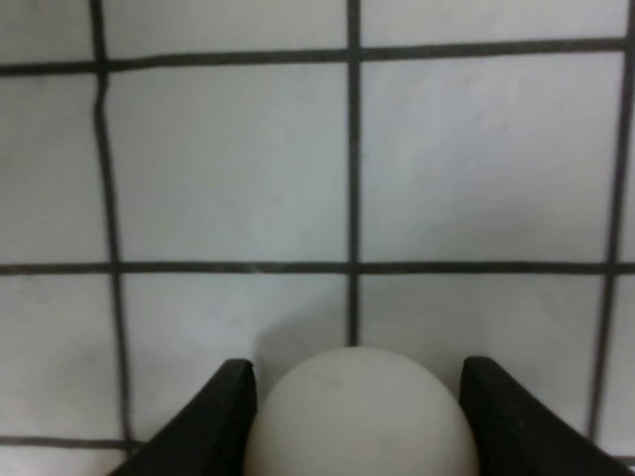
the ball @ (360, 417) depth estimate (cm): 8.7
distance the ball @ (360, 417) to pixel (193, 266) (cm): 4.9
est. distance pixel (4, 116) to pixel (245, 448) (cm): 7.7
pixel (193, 266) camera range (cm): 11.9
pixel (317, 249) distance from viewpoint (cm): 11.5
